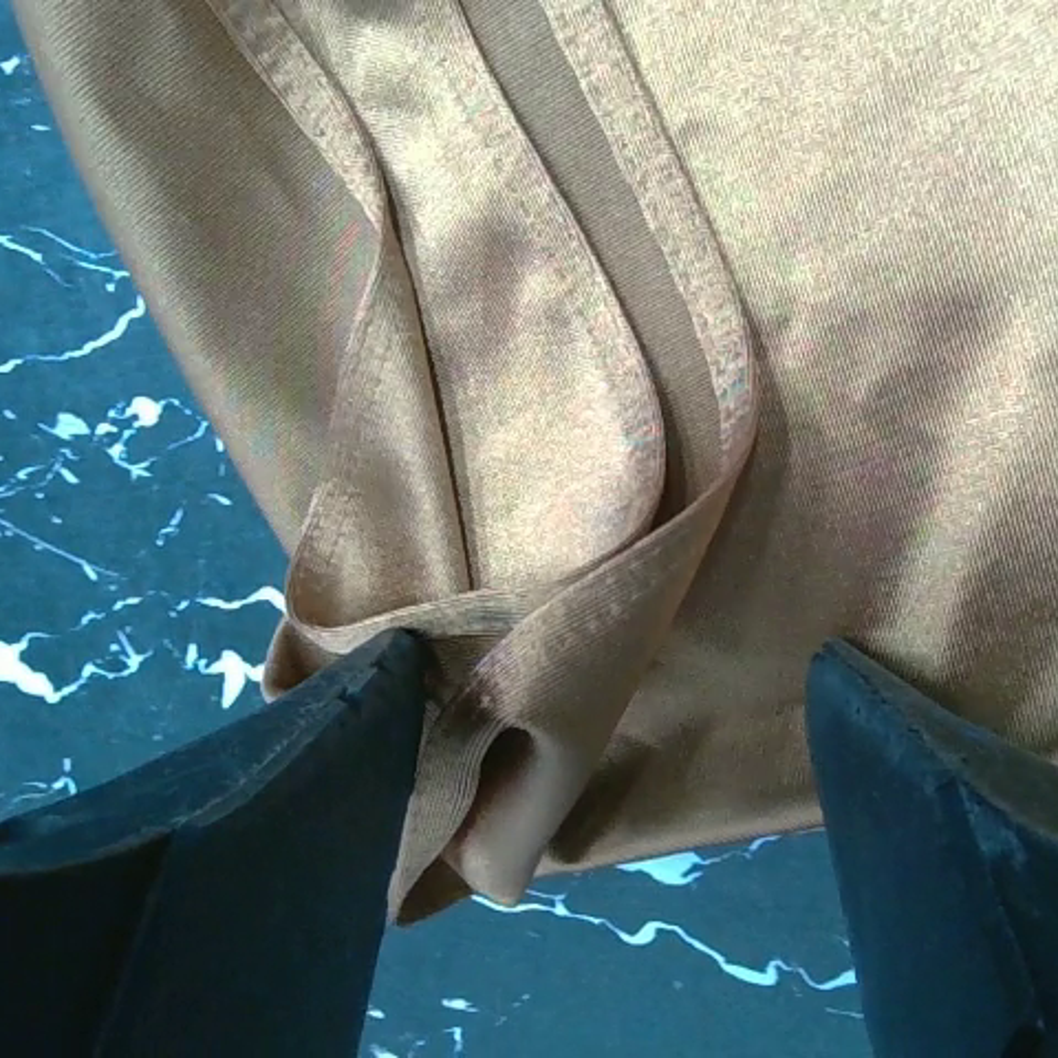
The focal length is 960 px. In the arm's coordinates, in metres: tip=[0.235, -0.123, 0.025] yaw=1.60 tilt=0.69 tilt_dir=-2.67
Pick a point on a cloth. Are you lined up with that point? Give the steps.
Cloth: pixel (743, 329)
Spot straight below the gripper: (611, 651)
Offset right in the image ≈ 0.018 m
Offset up in the image ≈ 0.048 m
Image right, in the arm's axes = (cos(yaw), sin(yaw)) = (cos(1.60), sin(1.60)) = (-0.029, 1.000)
Image up, in the arm's axes = (-sin(yaw), cos(yaw)) = (-1.000, -0.029)
Move = offset right × image right + offset up × image up = 0.018 × (-0.029, 1.000) + 0.048 × (-1.000, -0.029) = (-0.049, 0.017) m
Goal = tip + move = (0.235, -0.123) + (-0.049, 0.017) = (0.186, -0.106) m
Length of the move = √((-0.049)² + 0.017²) = 0.052 m
Lined up (within 0.02 m)? 0.052 ≥ 0.02, so no
